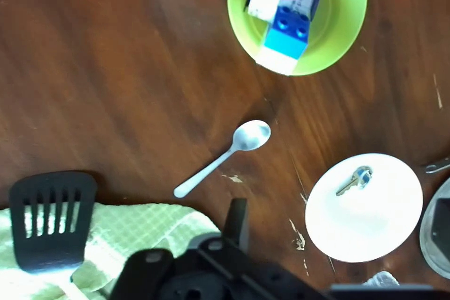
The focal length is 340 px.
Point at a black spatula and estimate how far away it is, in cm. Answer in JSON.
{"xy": [51, 251], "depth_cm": 34.4}
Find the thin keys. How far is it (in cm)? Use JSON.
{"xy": [360, 178], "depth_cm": 39.6}
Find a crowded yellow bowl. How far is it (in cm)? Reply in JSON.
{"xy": [338, 42], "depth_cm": 32.2}
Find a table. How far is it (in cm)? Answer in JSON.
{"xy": [115, 118], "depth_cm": 35.2}
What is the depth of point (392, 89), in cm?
37.9
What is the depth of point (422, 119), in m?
0.40
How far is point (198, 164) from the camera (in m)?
0.38
